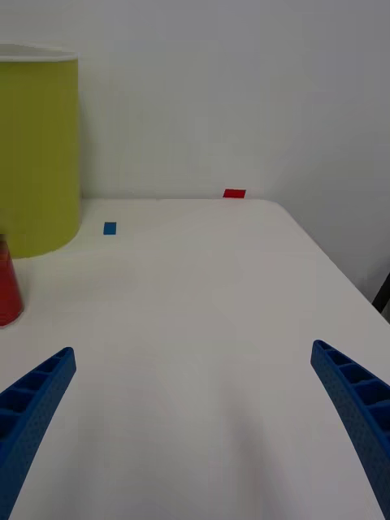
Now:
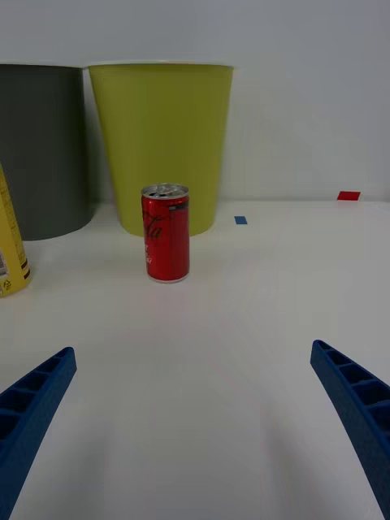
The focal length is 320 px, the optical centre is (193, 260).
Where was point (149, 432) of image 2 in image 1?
out of view
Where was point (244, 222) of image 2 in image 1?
[114, 231]
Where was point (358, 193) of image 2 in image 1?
[244, 191]
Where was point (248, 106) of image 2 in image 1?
[117, 93]
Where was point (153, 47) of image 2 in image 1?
out of view
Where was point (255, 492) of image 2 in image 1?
out of view
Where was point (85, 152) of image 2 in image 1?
out of view
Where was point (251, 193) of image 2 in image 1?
[132, 190]
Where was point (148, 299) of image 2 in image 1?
out of view
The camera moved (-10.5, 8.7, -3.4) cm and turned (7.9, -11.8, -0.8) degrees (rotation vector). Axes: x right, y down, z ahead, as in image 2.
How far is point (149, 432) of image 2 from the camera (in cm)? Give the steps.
Match in image 1: out of view, so can't triangulate
Depth by eye ≈ 21.3 cm
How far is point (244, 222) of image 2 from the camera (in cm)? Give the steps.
Match in image 1: (114, 231)
Lens distortion: small
With the camera's turn undone = (114, 231) rotated by (-7.9, 11.8, 0.8) degrees = (182, 275)
Disparity in x = 182 - 244 = -62 px
Pixels from centre = 182 - 193 = -11 px
Depth = (focal length * move right - pixels from centre * move ahead) / disparity = (320 * (-10.5) - (-11) * (-3.4)) / (-62) = (-3360 - 37.4) / (-62) = -3397.4 / (-62) = 54.8 cm
